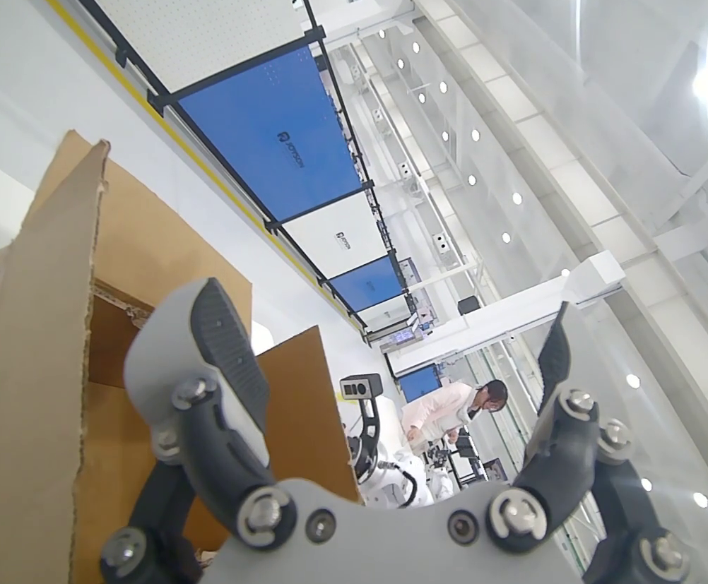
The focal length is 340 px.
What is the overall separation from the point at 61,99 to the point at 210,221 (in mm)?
1010

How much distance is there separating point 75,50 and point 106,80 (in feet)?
0.609

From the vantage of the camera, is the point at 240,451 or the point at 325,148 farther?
the point at 325,148

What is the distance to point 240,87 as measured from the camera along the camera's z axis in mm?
2233

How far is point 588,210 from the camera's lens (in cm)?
439.1

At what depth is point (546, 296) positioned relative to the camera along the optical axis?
4.935 metres

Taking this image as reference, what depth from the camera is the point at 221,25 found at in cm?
190.6

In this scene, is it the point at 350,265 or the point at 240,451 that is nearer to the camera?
the point at 240,451

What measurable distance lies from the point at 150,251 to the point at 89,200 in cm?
19.6

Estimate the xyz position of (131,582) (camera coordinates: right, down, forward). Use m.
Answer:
(-0.043, 0.055, 0.065)

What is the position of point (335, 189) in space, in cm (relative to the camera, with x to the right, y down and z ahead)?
(-16.5, -97.2, 321.7)

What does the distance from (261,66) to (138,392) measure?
2.574m

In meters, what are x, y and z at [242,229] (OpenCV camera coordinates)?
(-0.899, -0.511, 2.821)

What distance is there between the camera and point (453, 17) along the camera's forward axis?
229.74 inches

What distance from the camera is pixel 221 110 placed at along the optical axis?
2335mm

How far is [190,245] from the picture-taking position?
422 millimetres

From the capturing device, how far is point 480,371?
22.382 ft

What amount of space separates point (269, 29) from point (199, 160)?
1.014 meters

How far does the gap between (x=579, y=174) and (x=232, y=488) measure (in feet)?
19.205

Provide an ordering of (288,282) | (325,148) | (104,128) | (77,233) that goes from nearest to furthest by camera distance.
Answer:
(77,233) < (104,128) < (325,148) < (288,282)

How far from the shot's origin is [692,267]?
11.805 feet

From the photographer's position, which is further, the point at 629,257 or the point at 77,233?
the point at 629,257

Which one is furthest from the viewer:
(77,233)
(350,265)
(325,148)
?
(350,265)
